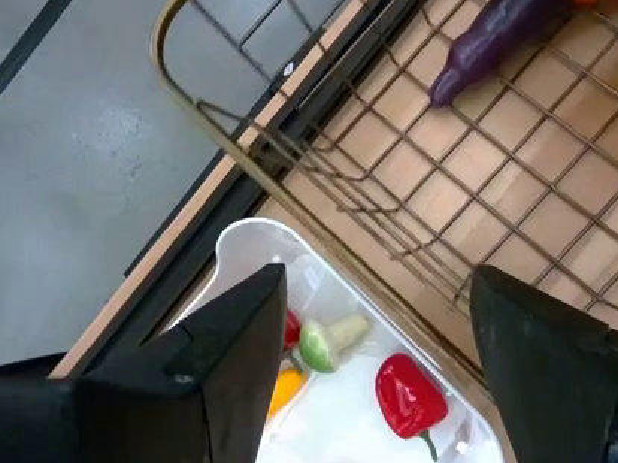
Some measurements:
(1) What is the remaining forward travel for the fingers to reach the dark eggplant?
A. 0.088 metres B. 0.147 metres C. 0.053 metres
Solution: B
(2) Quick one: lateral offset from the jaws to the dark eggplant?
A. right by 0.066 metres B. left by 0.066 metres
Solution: A
